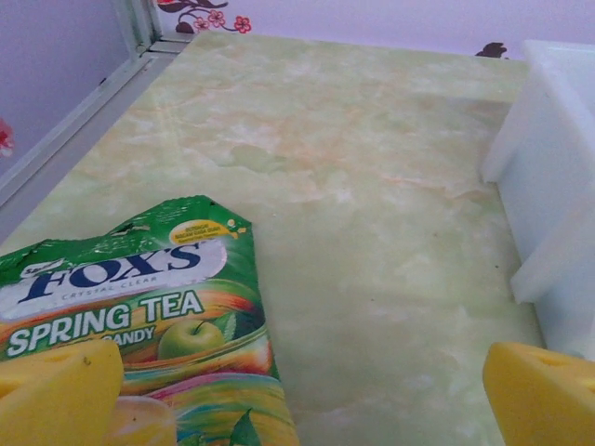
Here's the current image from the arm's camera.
Looking at this photo, what's the depth of the green candy packet seen at (139, 307)?
Answer:
Its depth is about 148mm.
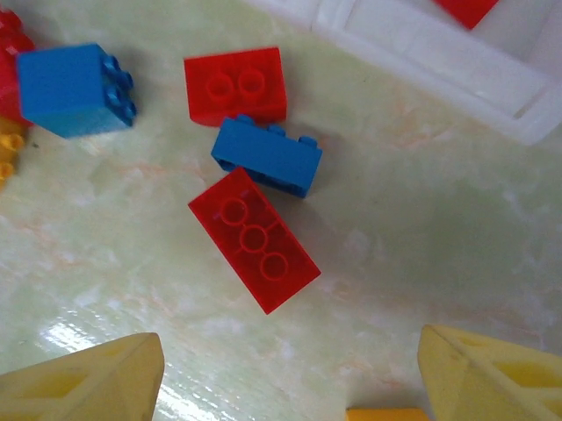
Looking at this photo, what's the depth of the desk seen at (421, 246)?
Answer:
Its depth is about 182mm.
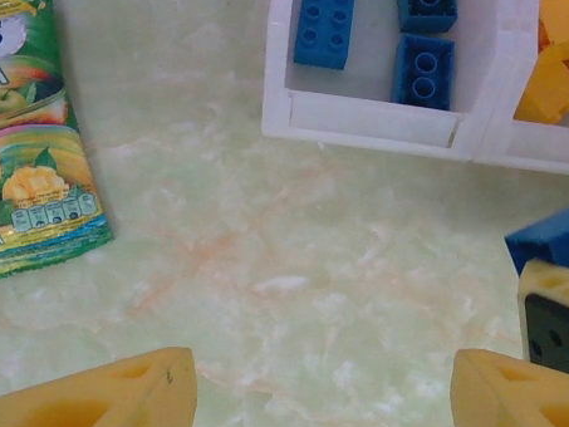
Looking at this photo, what's the depth of pixel (88, 304)?
Answer:
Its depth is about 286mm.
